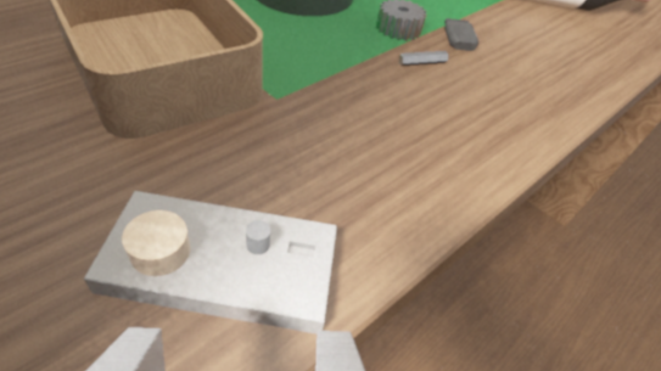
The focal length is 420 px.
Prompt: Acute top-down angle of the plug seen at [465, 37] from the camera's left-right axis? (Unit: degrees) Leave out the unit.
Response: 88

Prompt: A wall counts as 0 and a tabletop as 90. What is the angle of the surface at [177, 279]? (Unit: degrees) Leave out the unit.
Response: 89

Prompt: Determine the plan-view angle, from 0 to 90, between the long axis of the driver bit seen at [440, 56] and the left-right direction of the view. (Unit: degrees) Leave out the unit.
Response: 17

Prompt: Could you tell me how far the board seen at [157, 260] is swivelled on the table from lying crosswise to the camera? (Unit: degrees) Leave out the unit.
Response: 6

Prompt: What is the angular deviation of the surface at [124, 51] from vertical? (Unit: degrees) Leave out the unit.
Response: 90

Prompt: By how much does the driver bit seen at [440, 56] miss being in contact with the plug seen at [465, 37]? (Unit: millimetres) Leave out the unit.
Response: 20

